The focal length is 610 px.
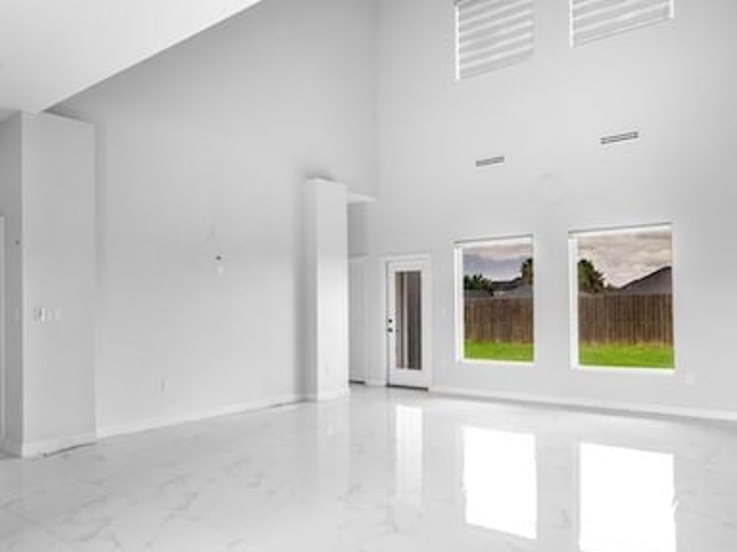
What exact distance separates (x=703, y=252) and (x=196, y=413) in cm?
586

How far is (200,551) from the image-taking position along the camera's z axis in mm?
3131

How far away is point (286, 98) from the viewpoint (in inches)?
317

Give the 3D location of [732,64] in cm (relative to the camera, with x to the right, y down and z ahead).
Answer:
(386, -225, 671)

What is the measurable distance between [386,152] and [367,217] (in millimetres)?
1038

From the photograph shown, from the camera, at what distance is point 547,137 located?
26.0 feet

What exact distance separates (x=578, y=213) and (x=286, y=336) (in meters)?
3.97

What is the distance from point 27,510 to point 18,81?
3.08 m

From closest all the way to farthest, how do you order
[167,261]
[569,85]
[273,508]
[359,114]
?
1. [273,508]
2. [167,261]
3. [569,85]
4. [359,114]

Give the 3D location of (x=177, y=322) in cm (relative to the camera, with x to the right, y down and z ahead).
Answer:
(-207, 51, 654)

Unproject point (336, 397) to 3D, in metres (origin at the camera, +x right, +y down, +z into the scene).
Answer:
(-0.43, 1.65, 8.16)

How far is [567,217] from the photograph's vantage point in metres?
7.74

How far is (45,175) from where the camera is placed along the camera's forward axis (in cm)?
539

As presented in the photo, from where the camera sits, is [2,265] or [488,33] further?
[488,33]

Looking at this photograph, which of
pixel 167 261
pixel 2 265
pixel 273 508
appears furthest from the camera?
pixel 167 261

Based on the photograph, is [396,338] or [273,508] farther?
[396,338]

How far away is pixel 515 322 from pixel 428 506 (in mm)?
4841

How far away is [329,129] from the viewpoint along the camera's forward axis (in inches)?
342

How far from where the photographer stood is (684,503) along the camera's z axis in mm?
3949

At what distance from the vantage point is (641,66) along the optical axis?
23.9 feet

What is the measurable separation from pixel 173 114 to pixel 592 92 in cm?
496

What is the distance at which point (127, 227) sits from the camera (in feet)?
20.2

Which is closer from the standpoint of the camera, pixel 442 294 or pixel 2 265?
pixel 2 265
